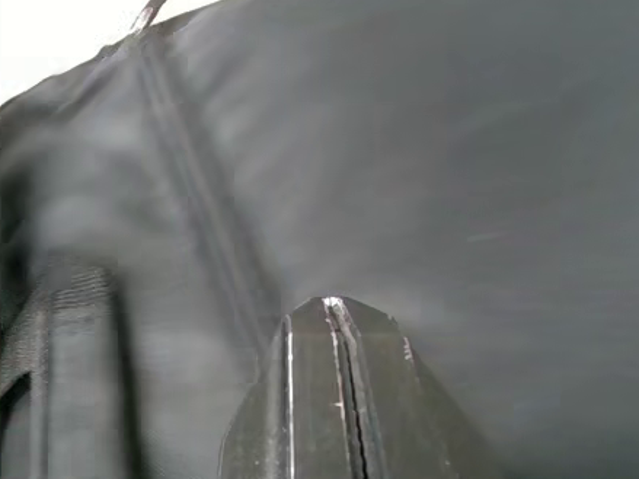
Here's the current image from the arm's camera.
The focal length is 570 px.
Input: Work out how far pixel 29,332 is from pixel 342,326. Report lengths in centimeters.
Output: It comes to 13.5 centimeters.
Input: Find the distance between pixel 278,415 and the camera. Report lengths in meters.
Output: 0.065 meters, roughly.
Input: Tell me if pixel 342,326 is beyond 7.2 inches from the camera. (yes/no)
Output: no
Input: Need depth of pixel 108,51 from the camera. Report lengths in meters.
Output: Roughly 0.250 meters from the viewpoint.
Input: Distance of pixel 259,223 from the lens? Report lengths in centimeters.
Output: Maybe 17.9 centimeters.
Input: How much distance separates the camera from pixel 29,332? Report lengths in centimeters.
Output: Close to 17.3 centimeters.
